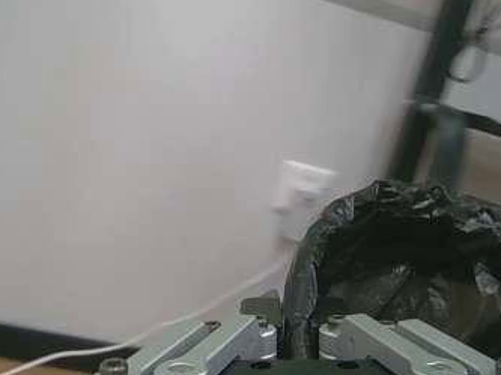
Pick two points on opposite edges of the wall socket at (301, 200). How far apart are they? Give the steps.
Physical size ≈ 12.5 cm
Endpoints: (291, 240), (310, 166)
Size in the image = √((310 − 291)² + (240 − 166)²) = 76 px
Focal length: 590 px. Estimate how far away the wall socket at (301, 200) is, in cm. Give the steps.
Depth = focal length × physical size / size in the image = 590 × 12.5 / 76 = 97.0 cm
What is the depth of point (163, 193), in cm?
94.7
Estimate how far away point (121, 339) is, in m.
0.992
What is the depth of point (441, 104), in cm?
78.5
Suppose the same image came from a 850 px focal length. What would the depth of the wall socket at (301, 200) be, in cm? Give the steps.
Depth = focal length × physical size / size in the image = 850 × 12.5 / 76 = 139.8 cm
